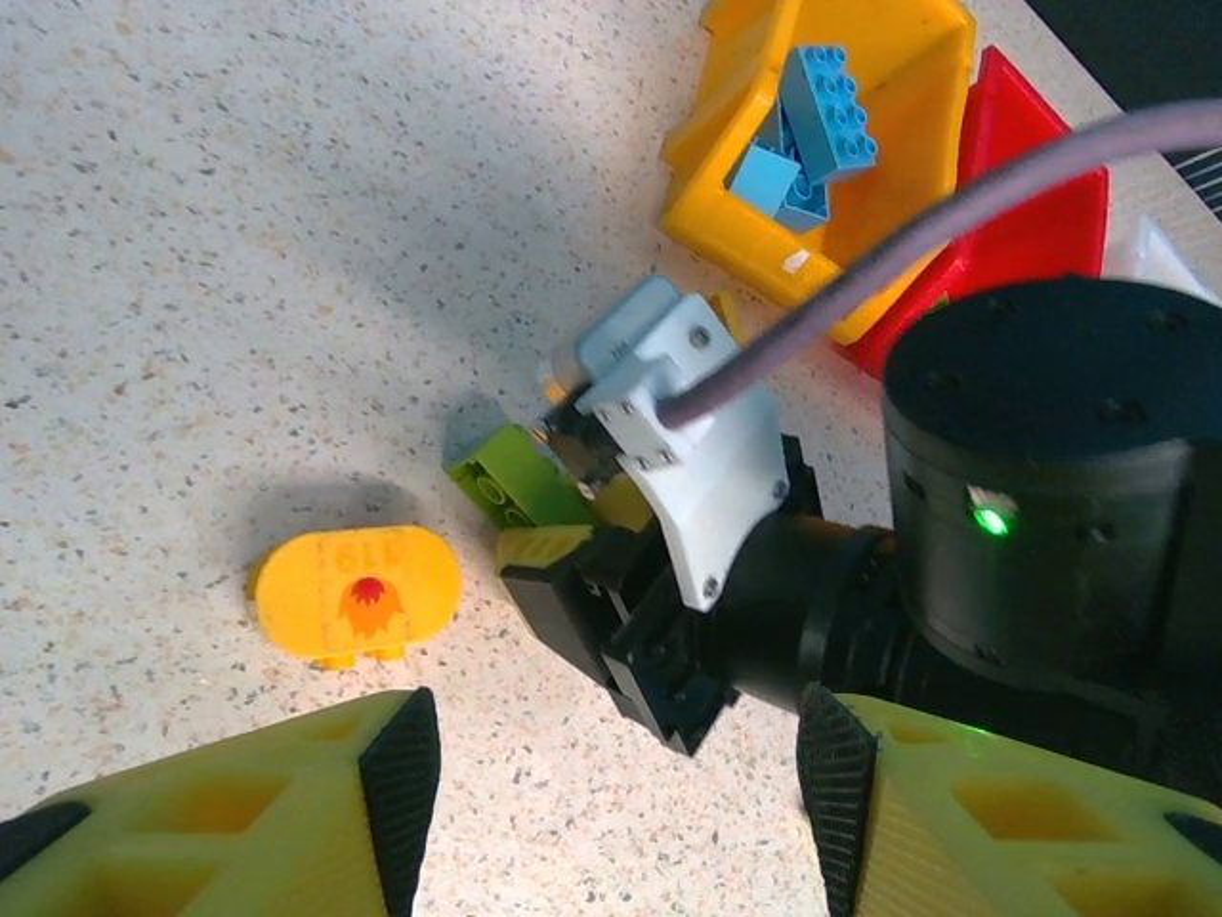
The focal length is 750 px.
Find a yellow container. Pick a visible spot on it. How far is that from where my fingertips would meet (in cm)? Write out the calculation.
Where the fingertips would meet: at (620, 730), depth ≈ 9.3 cm
Yellow container: at (909, 52), depth ≈ 39.6 cm
Forward = object depth − fingertip depth = 39.6 − 9.3 = 30.3 cm
Right of the fingertips ≈ 16.0 cm
Down from the fingertips ≈ -25.2 cm
Straight-line distance = √(forward² + right² + down²) = √(30.3² + 16.0² + (-25.2)²) = 42.5 cm
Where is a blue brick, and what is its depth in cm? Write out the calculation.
Location: (821, 109)
Edge pixels: (796, 48), (843, 179)
Size in the image = √((843 − 796)² + (179 − 48)²) = 139 px
Actual size ≈ 6.7 cm
Depth = focal length × actual size ÷ size in the image = 750 × 6.7 ÷ 139 = 36.2 cm
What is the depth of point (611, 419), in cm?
17.5
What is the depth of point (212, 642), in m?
0.24
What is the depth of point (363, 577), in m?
0.23
